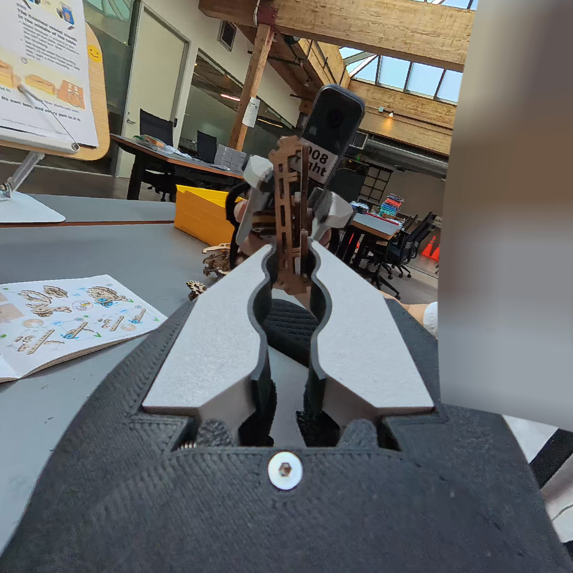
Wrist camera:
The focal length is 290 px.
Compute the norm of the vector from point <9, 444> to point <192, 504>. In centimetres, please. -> 23.5
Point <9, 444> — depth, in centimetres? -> 20.0
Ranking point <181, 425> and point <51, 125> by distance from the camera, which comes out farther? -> point <51, 125>
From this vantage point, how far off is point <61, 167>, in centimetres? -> 383.3
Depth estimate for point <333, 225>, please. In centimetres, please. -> 15.6
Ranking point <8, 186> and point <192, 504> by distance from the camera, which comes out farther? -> point <8, 186>
